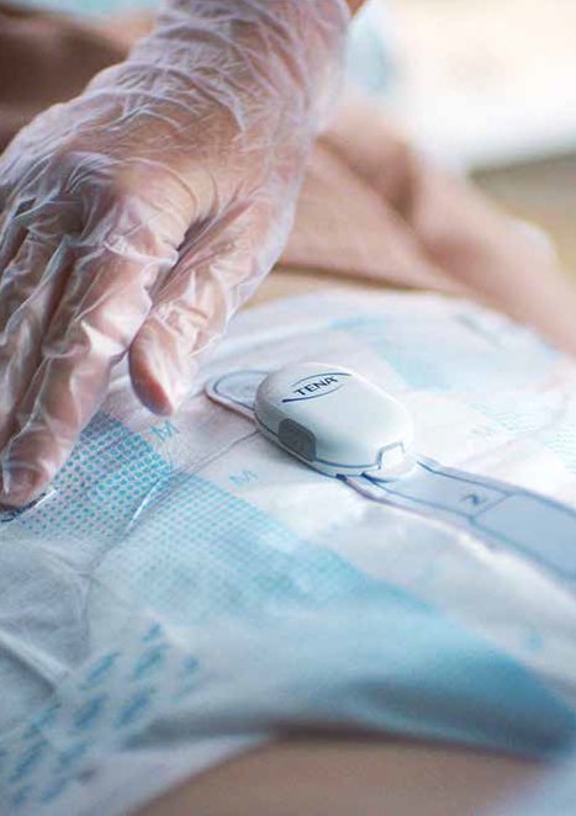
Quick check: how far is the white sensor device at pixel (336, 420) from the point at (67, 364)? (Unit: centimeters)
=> About 10.5 cm, straight-line.
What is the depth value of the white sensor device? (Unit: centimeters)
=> Roughly 44.5 cm from the viewpoint.
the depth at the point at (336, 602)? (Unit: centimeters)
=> I'd say 39.1 cm.
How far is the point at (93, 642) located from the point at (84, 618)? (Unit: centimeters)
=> Around 1.1 cm, point to point.
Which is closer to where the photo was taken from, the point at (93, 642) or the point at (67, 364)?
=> Looks like the point at (93, 642).
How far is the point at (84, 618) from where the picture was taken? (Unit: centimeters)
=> About 40.1 cm.
